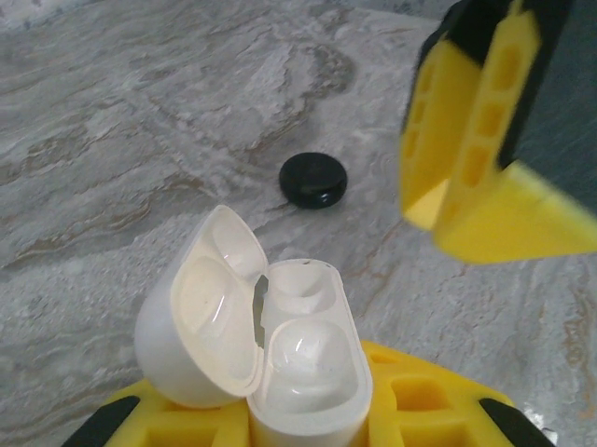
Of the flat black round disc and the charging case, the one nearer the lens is the charging case.
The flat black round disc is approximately 4.8 cm in width.
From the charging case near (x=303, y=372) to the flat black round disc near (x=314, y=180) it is 19.9 cm.
